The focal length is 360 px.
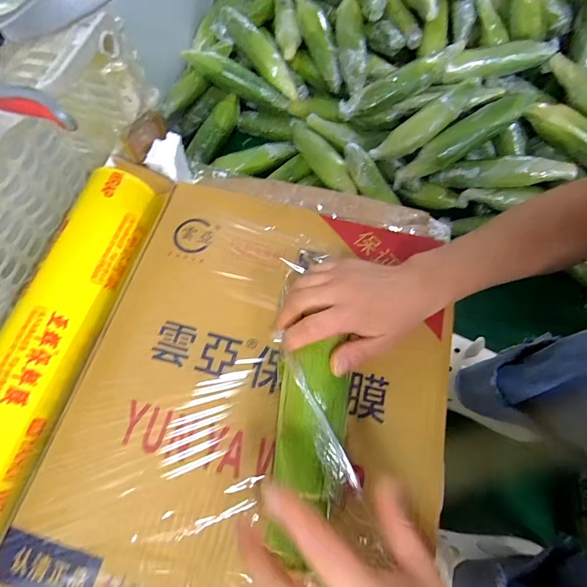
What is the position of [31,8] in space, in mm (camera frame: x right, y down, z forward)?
(-207, -225, 283)

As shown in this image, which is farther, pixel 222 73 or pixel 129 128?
pixel 222 73

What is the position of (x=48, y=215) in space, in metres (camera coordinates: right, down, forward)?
(-0.308, -0.098, 0.449)

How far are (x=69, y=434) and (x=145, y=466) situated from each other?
0.238ft

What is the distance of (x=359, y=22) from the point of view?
0.694 m

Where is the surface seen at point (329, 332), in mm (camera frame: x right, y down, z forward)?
(28, 30, 280)

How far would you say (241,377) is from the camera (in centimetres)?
33.1

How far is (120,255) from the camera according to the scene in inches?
16.10

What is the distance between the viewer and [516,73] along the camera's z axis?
67.9 centimetres

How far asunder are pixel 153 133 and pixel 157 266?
156mm

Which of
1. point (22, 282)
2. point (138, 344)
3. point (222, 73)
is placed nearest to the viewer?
point (138, 344)

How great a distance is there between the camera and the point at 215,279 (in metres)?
0.366

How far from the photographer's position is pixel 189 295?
1.183ft

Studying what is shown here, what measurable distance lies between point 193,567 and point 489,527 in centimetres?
46.1

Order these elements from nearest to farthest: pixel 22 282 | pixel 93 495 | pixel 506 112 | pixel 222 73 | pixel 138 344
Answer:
pixel 93 495 → pixel 138 344 → pixel 22 282 → pixel 506 112 → pixel 222 73

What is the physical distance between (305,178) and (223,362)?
0.518m

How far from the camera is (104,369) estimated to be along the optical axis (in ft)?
1.077

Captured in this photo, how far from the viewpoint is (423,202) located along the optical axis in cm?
73.8

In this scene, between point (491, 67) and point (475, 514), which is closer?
point (475, 514)

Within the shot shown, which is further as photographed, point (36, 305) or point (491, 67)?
point (491, 67)

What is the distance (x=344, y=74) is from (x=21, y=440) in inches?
29.54

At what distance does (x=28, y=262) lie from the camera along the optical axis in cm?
43.8

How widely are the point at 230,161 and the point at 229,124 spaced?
10.2 centimetres
